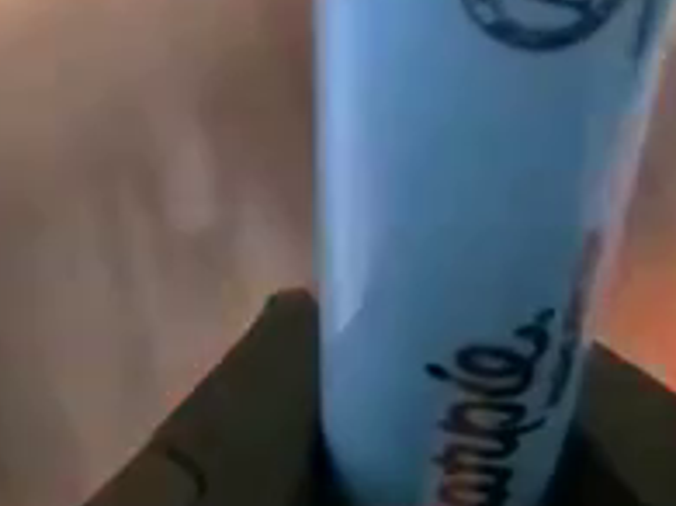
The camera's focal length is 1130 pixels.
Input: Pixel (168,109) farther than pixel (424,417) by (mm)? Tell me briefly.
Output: In this image, pixel (168,109) is behind pixel (424,417) by roughly 224mm.
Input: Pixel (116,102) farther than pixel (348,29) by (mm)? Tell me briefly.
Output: In this image, pixel (116,102) is behind pixel (348,29) by roughly 241mm.
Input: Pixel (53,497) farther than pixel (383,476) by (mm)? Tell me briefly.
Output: In this image, pixel (53,497) is behind pixel (383,476) by roughly 190mm.
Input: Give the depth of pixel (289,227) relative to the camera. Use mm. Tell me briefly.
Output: The z-distance from the camera to pixel (289,227) is 276mm.
